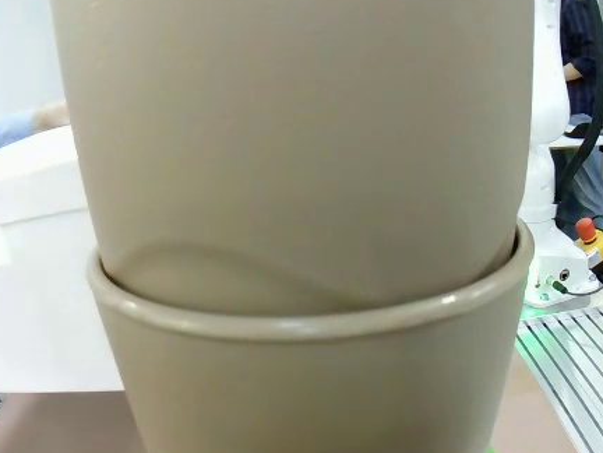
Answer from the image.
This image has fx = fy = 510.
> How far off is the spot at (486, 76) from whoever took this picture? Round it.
I'd estimate 6 cm.
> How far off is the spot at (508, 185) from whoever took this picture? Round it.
I'd estimate 7 cm.
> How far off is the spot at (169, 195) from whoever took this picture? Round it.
I'd estimate 6 cm.
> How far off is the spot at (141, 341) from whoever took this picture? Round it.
I'd estimate 7 cm.
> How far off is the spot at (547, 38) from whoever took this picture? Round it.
I'd estimate 68 cm.
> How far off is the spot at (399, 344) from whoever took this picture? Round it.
I'd estimate 6 cm.
